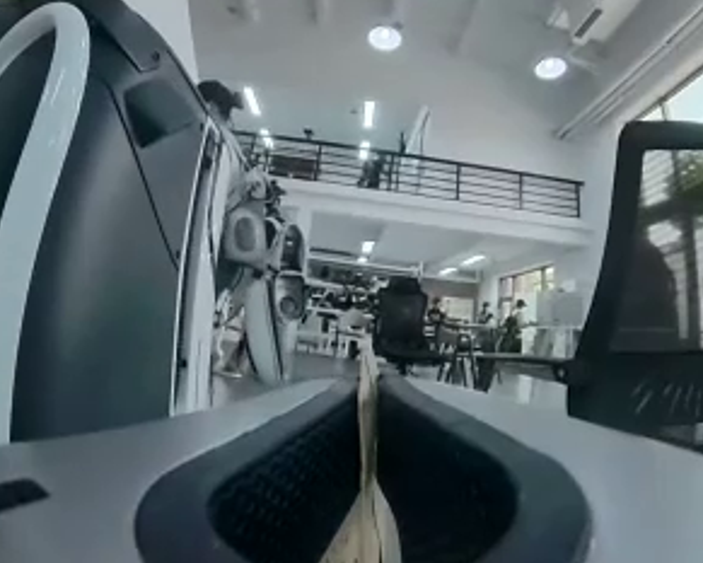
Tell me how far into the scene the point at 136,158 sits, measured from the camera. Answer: 0.446 m
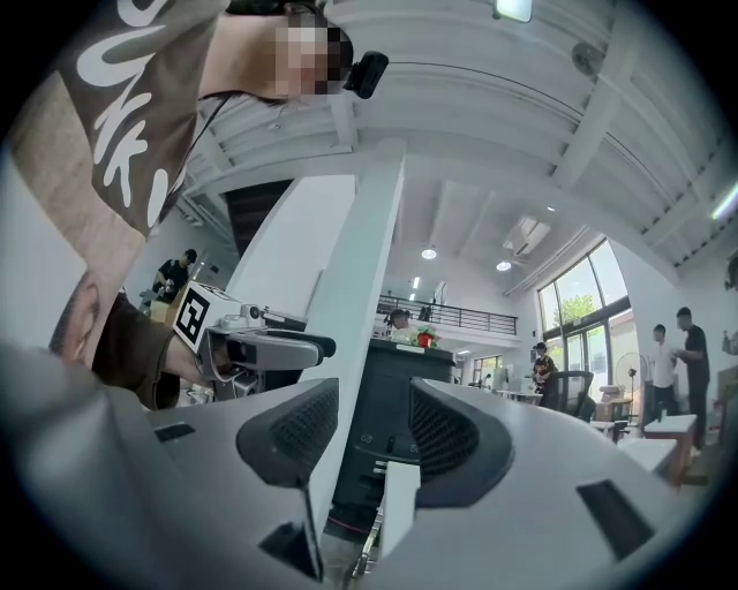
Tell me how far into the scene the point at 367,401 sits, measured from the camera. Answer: 0.752 m
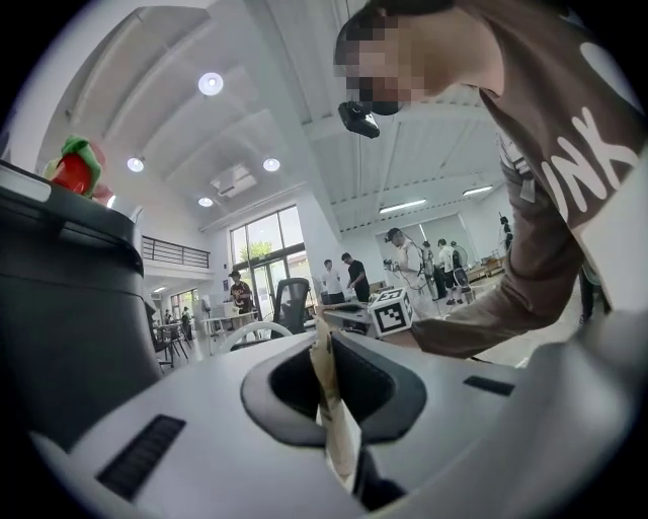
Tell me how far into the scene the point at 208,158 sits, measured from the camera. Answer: 3.675 m
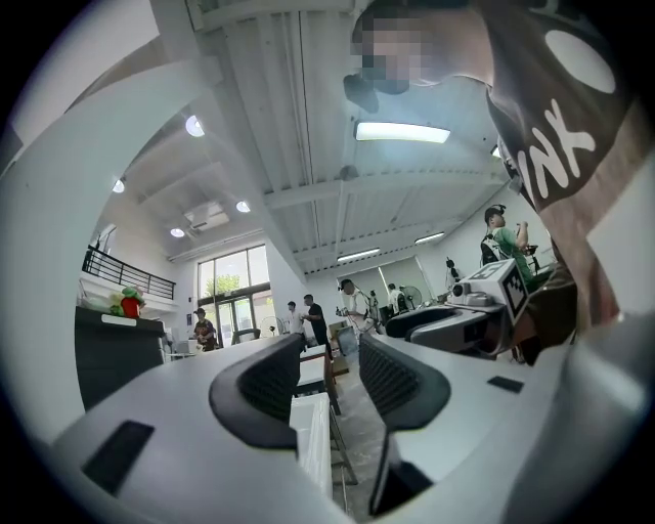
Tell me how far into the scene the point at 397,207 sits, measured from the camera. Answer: 3.020 m
